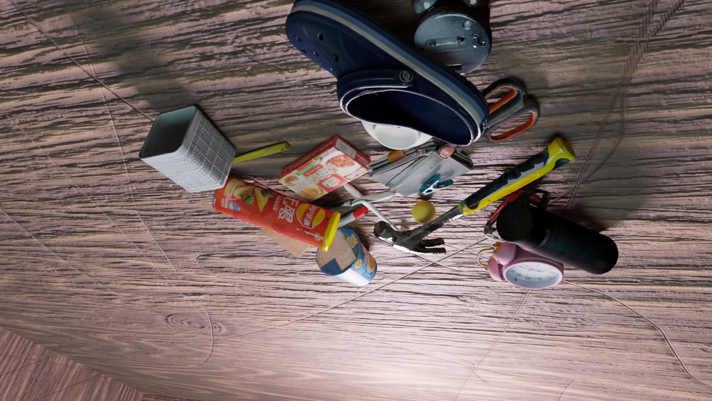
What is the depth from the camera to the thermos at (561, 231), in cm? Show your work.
Edges: (500, 209), (617, 257)
True size parallel to the image plane ≈ 19.3 cm
Apparent size = √((617 - 500)² + (257 - 209)²) = 126 px
Focal length ≈ 510 px
Distance from the camera = focal length · true size / apparent size = 510 · 19.3 / 126 = 78.1 cm
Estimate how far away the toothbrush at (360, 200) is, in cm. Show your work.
Edges: (327, 208), (395, 193)
True size parallel to the image plane ≈ 12.2 cm
Apparent size = √((395 - 327)² + (208 - 193)²) = 70 px
Distance from the camera = focal length · true size / apparent size = 510 · 12.2 / 70 = 88.9 cm
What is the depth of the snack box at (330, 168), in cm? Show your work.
Edges: (292, 190), (357, 149)
True size parallel to the image plane ≈ 12.6 cm
Apparent size = √((357 - 292)² + (190 - 149)²) = 77 px
Distance from the camera = focal length · true size / apparent size = 510 · 12.6 / 77 = 83.5 cm
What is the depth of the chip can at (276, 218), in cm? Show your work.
Edges: (216, 190), (335, 232)
True size parallel to the image plane ≈ 22.2 cm
Apparent size = √((335 - 216)² + (232 - 190)²) = 126 px
Distance from the camera = focal length · true size / apparent size = 510 · 22.2 / 126 = 89.9 cm
